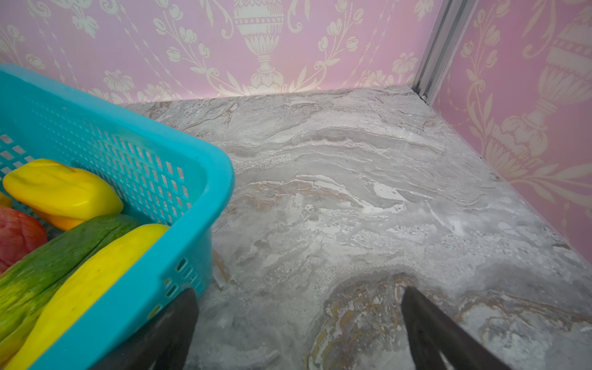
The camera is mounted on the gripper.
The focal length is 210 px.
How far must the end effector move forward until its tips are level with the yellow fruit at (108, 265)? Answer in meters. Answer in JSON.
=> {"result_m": 0.027}
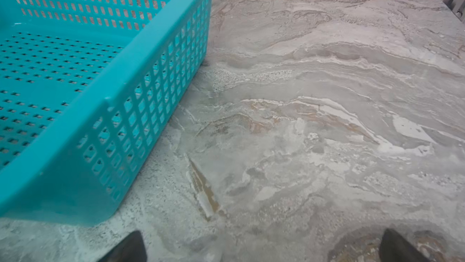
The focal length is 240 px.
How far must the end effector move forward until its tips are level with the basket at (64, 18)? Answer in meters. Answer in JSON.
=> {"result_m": 0.270}
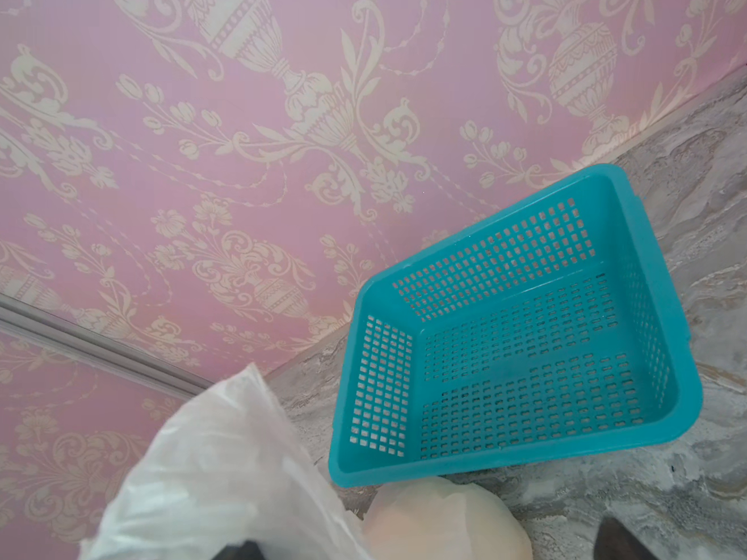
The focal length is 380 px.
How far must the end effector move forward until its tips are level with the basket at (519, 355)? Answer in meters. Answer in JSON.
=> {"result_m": 0.345}
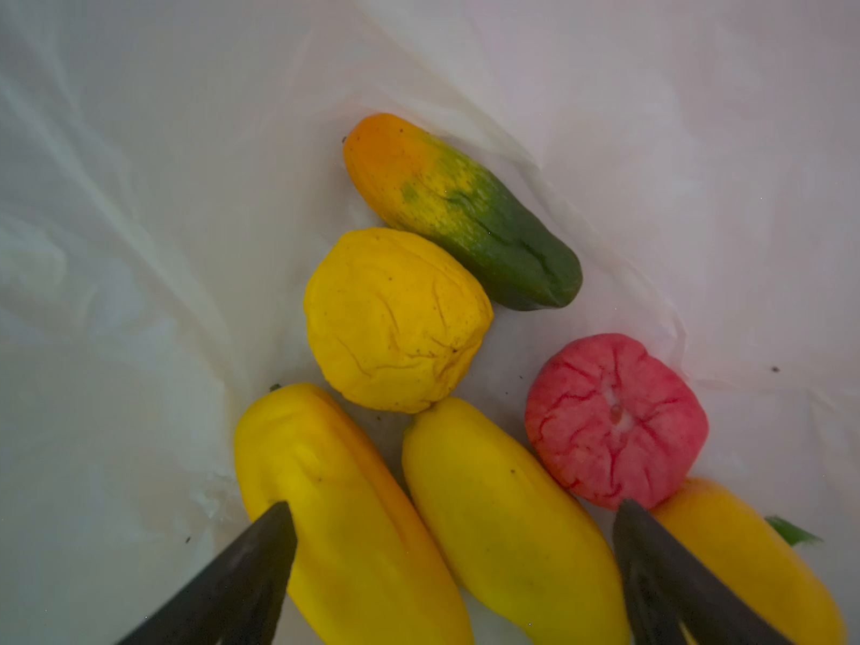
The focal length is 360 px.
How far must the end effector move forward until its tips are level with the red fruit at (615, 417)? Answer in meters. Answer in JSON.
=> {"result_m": 0.062}
